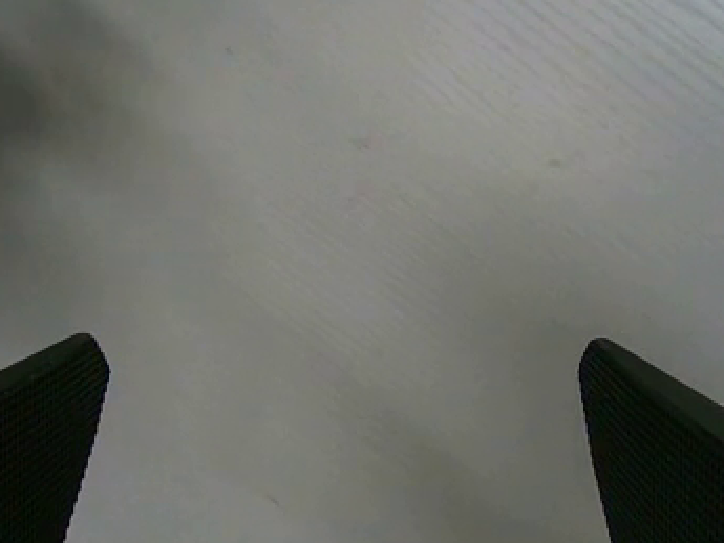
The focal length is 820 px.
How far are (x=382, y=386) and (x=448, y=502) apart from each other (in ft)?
0.17

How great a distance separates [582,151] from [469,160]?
0.129 feet

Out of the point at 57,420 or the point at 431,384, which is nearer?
the point at 57,420

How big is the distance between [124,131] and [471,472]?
19.4 cm

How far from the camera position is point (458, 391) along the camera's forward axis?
0.31 metres

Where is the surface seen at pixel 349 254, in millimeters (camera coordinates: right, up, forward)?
(-5, 6, 312)

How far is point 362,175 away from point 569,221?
78 mm

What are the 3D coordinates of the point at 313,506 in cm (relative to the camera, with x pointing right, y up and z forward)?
(-1.9, -9.5, 33.3)

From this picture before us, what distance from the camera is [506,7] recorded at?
280mm

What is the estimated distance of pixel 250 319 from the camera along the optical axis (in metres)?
0.33

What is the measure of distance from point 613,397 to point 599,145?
0.16 m

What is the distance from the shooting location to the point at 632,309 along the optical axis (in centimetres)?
28.1

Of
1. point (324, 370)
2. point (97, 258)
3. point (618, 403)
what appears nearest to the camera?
point (618, 403)

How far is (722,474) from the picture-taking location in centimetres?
9.0

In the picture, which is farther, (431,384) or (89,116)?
(89,116)

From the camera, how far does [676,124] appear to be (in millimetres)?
267

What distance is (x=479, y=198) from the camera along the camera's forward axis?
0.29m

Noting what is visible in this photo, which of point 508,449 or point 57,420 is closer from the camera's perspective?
point 57,420

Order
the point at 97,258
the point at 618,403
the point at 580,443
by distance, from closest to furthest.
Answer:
the point at 618,403
the point at 580,443
the point at 97,258

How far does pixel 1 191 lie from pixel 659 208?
0.27 meters

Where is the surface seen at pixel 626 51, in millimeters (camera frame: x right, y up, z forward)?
(87, 73, 269)

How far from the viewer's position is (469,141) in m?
0.29

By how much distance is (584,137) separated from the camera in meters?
0.28
